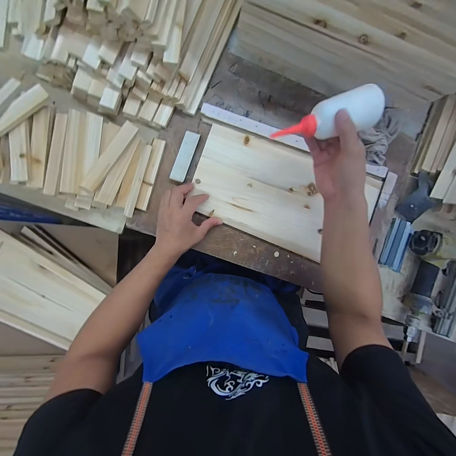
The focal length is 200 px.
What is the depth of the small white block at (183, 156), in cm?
44.2
